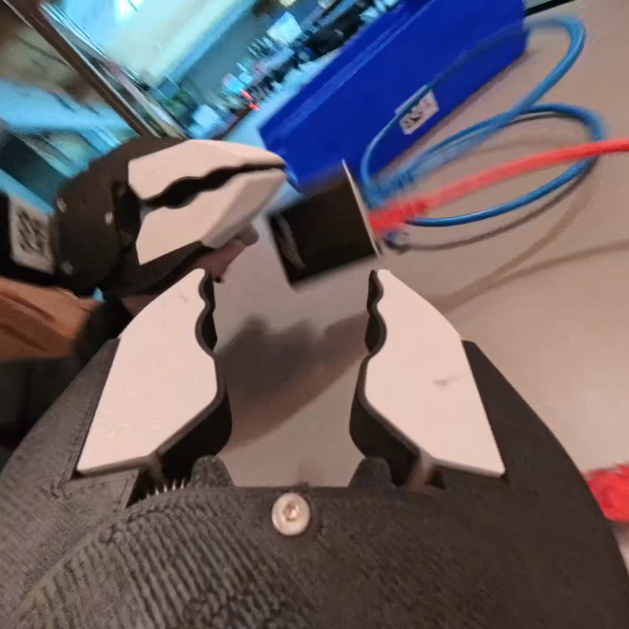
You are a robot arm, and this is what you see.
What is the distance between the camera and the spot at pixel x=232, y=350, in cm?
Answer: Close to 31.9 cm.
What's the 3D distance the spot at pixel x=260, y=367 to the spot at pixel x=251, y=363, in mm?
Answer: roughly 15 mm
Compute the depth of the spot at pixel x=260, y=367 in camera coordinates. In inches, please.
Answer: That's 10.8 in.
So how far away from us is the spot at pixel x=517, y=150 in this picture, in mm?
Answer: 252 mm, roughly.
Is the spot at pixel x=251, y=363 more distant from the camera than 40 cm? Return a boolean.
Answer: false
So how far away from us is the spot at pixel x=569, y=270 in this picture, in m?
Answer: It's roughly 0.173 m from the lens.
